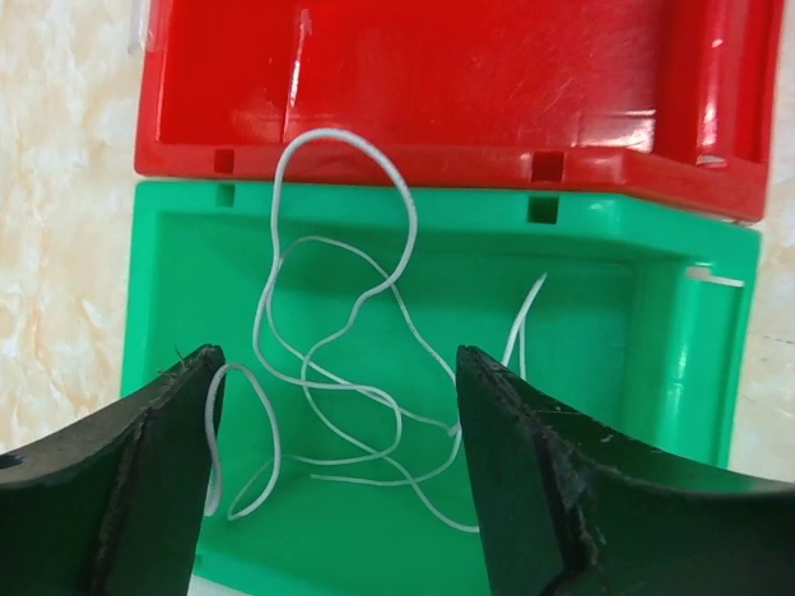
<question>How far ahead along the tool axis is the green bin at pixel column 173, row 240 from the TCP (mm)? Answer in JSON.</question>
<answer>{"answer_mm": 45}</answer>
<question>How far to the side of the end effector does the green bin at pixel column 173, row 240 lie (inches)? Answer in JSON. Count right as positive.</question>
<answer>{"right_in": -2.1}</answer>
